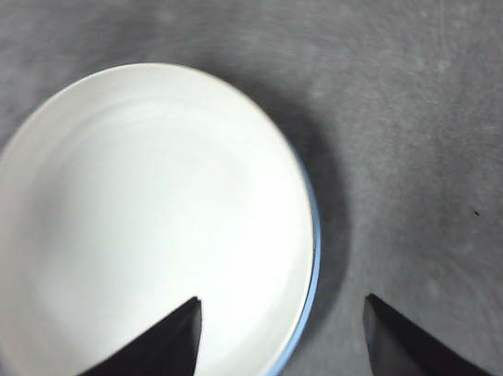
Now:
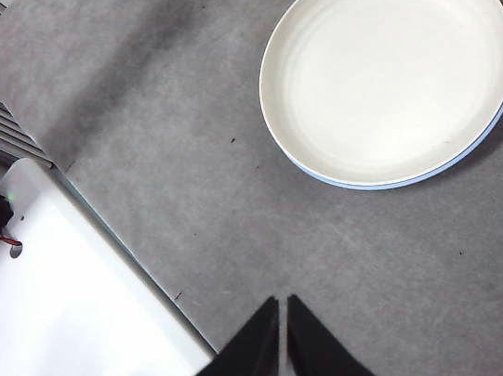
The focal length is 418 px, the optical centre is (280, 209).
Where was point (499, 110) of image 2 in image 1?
[314, 270]
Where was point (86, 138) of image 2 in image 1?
out of view
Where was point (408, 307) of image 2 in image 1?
out of view
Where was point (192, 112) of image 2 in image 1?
out of view
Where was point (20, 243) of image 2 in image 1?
out of view
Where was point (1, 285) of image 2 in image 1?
out of view
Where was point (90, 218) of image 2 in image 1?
out of view
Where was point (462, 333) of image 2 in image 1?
out of view
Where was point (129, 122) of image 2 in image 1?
out of view
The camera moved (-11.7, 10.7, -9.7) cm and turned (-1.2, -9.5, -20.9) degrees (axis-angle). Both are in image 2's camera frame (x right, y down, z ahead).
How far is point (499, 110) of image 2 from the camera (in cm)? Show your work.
In image 1: (314, 270)
Lens distortion: small
Corrected for the turn = (314, 270) rotated by (1.2, 9.5, 20.9) degrees = (360, 283)
Disparity in y = 283 - 110 = 173 px
Pixels from centre = 283 - 209 = 74 px
Depth = (focal length * move down - pixels from centre * move ahead) / disparity = (418 * 10.7 - 74 * (-9.7)) / 173 = (4472.6 - (-717.8)) / 173 = 5190.4 / 173 = 30.0 cm
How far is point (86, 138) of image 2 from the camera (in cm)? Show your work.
In image 1: out of view, so can't triangulate
Estimated depth ≈ 48.2 cm
